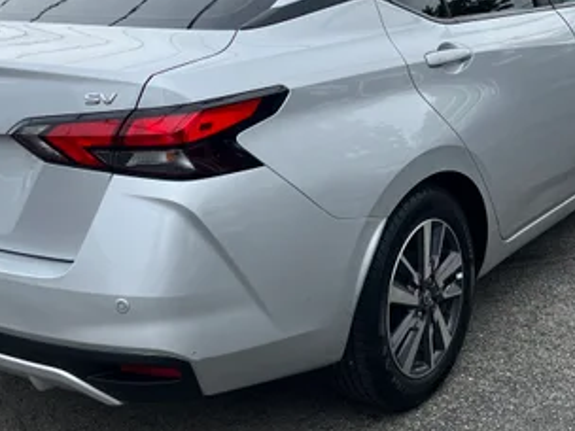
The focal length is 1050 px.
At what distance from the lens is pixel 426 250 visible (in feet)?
10.8

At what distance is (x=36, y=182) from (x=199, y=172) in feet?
1.49

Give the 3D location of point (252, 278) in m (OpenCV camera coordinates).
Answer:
(-0.09, 0.16, 2.74)

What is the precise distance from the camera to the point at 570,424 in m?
3.28

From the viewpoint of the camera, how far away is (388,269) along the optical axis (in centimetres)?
309

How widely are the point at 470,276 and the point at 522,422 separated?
0.52 meters

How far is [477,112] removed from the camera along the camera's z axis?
346 centimetres

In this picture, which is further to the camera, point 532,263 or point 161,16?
point 532,263

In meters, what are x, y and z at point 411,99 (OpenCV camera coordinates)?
(0.38, -0.36, 3.20)

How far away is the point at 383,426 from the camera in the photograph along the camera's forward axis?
10.9 ft

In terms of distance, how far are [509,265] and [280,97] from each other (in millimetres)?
2135

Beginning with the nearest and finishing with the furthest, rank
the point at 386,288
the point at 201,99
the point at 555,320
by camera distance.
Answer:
the point at 201,99
the point at 386,288
the point at 555,320

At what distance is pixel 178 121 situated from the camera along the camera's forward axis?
2597mm

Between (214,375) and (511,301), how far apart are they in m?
1.83

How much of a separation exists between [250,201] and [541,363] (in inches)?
59.1

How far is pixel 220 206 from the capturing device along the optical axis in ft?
8.64

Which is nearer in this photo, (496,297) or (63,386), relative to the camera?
(63,386)

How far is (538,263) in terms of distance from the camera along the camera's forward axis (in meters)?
4.62

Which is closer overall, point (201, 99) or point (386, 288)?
point (201, 99)

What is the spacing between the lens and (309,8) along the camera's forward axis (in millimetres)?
3079

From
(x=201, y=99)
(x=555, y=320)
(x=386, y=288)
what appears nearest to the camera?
(x=201, y=99)

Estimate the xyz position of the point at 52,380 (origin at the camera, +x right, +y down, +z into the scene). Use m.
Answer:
(-0.61, 0.43, 2.80)

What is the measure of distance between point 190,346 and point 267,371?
30 centimetres
